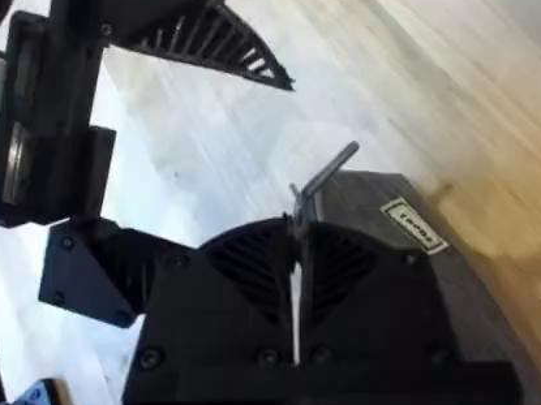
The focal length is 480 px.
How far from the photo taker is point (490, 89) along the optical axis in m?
0.29

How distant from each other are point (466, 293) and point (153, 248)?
16.1cm

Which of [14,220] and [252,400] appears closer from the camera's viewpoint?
[252,400]

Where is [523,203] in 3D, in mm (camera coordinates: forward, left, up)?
(275, -149, -1)

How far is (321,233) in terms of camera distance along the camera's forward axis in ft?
0.53

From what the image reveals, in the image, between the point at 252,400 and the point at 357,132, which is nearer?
the point at 252,400

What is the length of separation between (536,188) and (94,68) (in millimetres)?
249

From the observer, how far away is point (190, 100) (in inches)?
16.68

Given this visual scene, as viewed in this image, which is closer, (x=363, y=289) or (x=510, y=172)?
(x=363, y=289)

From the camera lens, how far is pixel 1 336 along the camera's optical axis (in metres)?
0.50

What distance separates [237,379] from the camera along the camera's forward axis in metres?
0.10

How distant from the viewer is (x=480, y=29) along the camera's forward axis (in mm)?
304

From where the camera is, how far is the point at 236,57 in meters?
0.22

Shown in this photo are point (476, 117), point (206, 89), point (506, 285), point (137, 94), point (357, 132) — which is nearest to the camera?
point (506, 285)

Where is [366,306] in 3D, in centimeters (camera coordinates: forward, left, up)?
(12.5, -2.5, -2.7)

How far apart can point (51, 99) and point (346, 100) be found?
201mm

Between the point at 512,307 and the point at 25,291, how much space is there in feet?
1.46

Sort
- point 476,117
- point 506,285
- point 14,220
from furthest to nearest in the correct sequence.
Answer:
point 476,117
point 506,285
point 14,220

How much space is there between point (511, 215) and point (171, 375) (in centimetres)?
23.9

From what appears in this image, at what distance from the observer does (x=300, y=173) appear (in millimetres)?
354

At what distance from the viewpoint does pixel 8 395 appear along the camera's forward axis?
0.48 metres

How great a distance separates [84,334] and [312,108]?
28.7 centimetres

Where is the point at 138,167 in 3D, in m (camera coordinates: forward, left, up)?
(0.442, 0.120, 0.032)
